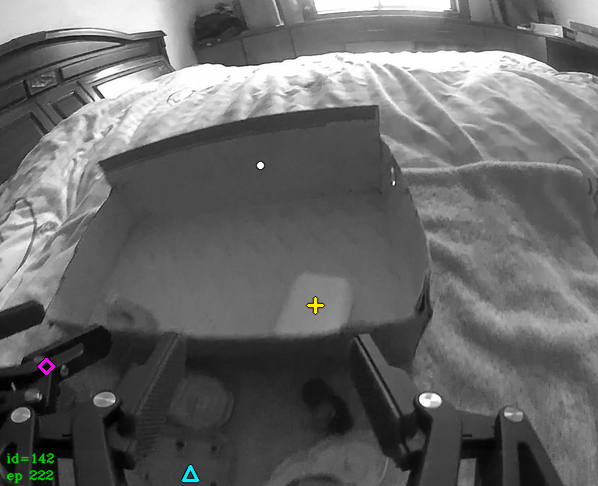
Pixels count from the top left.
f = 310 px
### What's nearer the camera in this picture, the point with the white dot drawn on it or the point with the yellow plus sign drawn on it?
point with the yellow plus sign drawn on it

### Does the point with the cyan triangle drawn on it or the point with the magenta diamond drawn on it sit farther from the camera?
point with the cyan triangle drawn on it

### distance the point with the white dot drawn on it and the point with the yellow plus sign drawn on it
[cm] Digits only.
14.0

